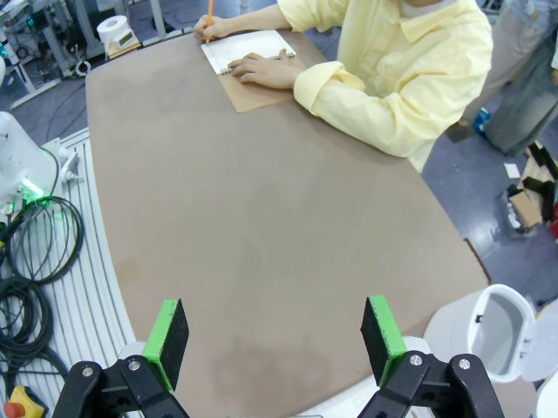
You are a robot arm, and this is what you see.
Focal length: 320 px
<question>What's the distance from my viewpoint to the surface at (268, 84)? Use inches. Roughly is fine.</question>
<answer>Depth: 25 in.</answer>
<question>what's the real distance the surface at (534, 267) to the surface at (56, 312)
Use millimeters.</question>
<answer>~2288 mm</answer>
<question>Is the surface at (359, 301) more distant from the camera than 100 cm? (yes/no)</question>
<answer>no</answer>
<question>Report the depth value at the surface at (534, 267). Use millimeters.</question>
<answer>Its depth is about 1498 mm.</answer>
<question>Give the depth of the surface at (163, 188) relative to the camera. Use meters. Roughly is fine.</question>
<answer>0.55 m, roughly.</answer>
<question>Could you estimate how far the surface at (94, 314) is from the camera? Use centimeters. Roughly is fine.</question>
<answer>57 cm, roughly.</answer>
